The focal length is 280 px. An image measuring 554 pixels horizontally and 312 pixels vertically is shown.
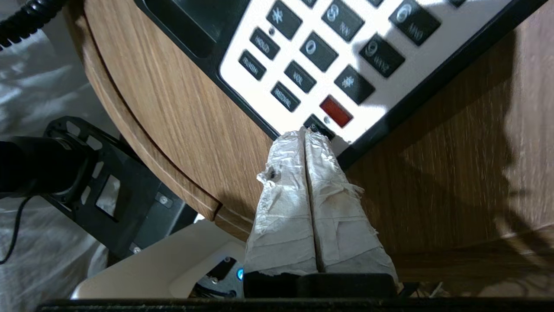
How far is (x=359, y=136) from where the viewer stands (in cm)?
12.4

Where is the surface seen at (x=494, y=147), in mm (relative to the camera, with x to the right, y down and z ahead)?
(104, -4, 132)

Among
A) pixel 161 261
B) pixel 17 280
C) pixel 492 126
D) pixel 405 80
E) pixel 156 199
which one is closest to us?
pixel 405 80

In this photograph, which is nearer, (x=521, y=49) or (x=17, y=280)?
(x=521, y=49)

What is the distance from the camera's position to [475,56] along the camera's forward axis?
0.298ft

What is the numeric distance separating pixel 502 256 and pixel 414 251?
4.2 centimetres

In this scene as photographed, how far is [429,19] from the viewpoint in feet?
0.300

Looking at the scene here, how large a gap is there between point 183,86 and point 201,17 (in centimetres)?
5.8

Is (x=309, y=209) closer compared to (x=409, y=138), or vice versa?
(x=309, y=209)

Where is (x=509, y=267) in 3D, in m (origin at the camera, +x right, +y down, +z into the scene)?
(0.118, 0.056, 0.139)

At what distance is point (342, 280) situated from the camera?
6.3 cm

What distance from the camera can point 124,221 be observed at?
43.0cm

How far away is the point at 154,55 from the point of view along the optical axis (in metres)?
0.202

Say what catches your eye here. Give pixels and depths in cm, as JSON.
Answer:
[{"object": "red key", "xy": [336, 111], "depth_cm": 12.4}]

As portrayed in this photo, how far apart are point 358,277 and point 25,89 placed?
0.554 metres

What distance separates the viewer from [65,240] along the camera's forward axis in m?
0.681

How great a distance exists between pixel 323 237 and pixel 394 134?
9.5 centimetres

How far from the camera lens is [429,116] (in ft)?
0.457
